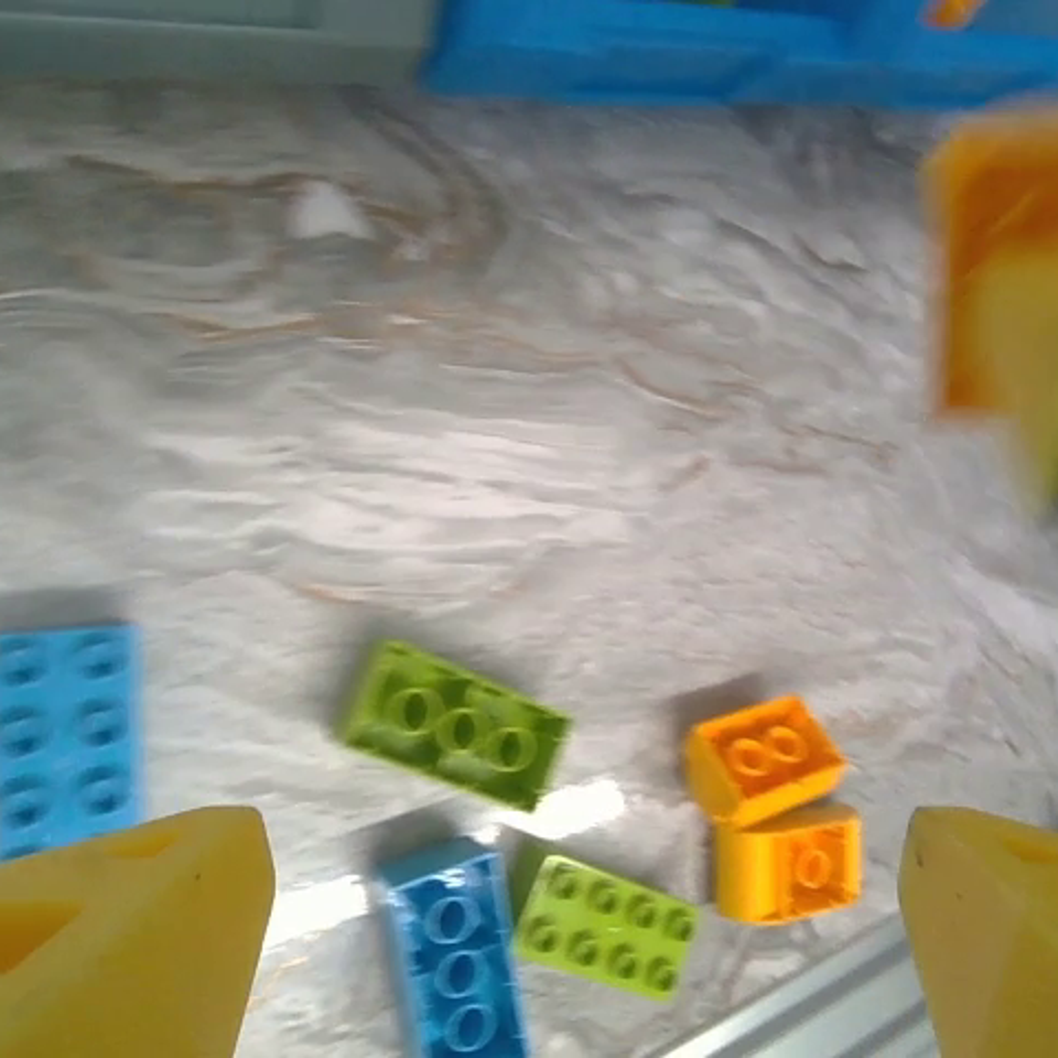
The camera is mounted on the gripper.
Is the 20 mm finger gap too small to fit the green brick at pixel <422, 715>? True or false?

true

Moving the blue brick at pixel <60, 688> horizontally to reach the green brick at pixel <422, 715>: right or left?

right

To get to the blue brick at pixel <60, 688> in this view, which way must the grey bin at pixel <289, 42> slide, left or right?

left

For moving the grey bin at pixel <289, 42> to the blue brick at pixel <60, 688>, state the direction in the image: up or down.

down

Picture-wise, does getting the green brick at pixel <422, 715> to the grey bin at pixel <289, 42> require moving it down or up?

up

